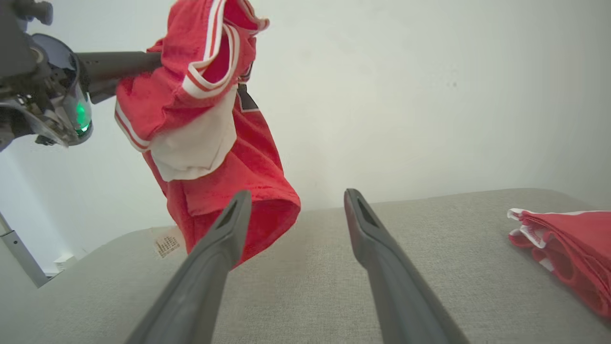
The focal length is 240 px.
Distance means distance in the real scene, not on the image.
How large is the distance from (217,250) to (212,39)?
0.177 meters

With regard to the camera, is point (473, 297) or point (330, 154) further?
point (330, 154)

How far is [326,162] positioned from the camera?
65.4cm

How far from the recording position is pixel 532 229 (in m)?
0.253

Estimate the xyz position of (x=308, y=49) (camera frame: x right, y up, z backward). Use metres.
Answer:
(0.007, 0.344, -0.568)

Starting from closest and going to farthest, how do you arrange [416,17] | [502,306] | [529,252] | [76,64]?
[76,64], [502,306], [529,252], [416,17]

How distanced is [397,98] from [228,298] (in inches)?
22.08

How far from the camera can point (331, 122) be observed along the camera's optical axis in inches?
24.25

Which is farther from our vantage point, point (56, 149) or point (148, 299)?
point (56, 149)

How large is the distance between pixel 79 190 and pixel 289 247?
0.960 meters

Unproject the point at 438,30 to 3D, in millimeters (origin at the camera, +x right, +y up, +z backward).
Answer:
(299, 358, -509)

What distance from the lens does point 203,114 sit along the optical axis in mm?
195

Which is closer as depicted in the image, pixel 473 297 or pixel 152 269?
pixel 473 297

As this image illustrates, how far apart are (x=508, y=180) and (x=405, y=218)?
1.325 feet

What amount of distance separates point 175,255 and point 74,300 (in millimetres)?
170

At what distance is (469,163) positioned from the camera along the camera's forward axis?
59.1cm

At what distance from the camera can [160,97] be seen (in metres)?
0.193

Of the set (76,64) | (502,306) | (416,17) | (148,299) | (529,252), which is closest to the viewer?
(76,64)

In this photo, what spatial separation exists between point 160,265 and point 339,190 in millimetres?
461

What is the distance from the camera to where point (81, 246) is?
953 millimetres

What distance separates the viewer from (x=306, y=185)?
0.687 metres

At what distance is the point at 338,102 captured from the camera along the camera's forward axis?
1.957 ft

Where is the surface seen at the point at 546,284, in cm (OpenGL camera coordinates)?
(25.3, -10.0, -22.9)
